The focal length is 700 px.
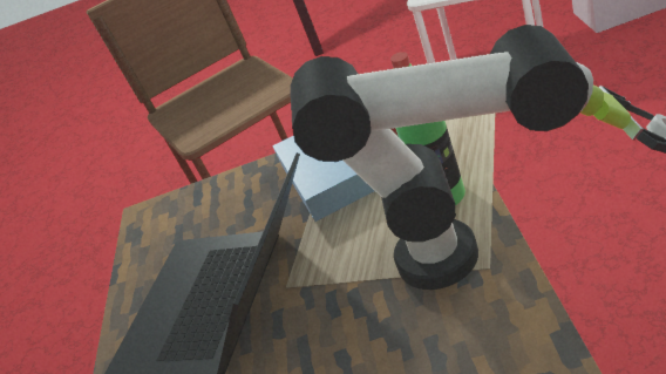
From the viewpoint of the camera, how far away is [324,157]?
3.259 feet

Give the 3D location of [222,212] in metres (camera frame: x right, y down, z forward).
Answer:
(-0.239, 0.055, 1.540)

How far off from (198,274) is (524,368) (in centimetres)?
66.7

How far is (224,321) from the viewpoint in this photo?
49.37 inches

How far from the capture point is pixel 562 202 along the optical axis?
209.1 centimetres

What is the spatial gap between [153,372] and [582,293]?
1.127 metres

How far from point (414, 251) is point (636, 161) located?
4.167ft

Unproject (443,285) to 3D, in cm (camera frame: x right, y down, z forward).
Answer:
(18.3, 16.2, 114.4)

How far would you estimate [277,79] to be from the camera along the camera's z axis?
2314 millimetres

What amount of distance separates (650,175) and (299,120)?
148.7 centimetres

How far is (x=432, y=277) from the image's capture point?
1.136 metres

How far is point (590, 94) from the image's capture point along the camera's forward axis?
3.150ft

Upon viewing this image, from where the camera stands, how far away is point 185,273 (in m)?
1.398

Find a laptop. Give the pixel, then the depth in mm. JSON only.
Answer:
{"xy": [197, 307], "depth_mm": 1308}

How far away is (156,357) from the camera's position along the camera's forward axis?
1.246 meters

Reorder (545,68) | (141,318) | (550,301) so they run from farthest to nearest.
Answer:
(141,318)
(550,301)
(545,68)

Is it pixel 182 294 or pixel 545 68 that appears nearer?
pixel 545 68
